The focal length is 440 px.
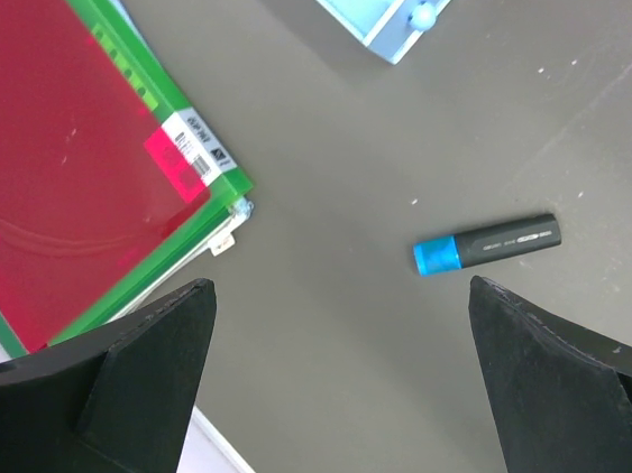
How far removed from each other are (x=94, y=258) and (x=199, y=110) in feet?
0.555

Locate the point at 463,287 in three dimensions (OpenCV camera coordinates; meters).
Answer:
(0.118, 0.041, 0.345)

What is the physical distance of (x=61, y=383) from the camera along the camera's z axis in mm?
73

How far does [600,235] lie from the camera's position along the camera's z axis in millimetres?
303

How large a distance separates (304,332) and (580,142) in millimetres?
272

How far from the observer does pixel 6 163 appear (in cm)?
43.3

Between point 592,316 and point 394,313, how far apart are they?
0.489 feet

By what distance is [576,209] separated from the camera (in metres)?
0.306

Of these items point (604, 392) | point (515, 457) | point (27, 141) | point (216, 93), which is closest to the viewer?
point (604, 392)

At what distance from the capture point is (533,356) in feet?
0.316

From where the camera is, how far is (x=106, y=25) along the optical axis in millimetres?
409

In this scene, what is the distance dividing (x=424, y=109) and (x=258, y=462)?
376 mm

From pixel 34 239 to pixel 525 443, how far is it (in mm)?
461

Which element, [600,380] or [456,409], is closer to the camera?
[600,380]

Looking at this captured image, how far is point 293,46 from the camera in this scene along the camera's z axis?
0.365 meters

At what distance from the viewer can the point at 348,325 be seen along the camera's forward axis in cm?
38.7

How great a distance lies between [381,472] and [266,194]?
0.902 feet

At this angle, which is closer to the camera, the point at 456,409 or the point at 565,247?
the point at 565,247

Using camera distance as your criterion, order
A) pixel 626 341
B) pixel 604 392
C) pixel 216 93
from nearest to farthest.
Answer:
pixel 604 392
pixel 626 341
pixel 216 93

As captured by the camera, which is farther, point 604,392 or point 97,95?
point 97,95

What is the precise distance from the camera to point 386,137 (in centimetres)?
34.9

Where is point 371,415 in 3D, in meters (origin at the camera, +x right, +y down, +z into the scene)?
(0.050, 0.161, 0.393)

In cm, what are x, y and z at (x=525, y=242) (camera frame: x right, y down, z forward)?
(15.2, 0.4, 31.0)
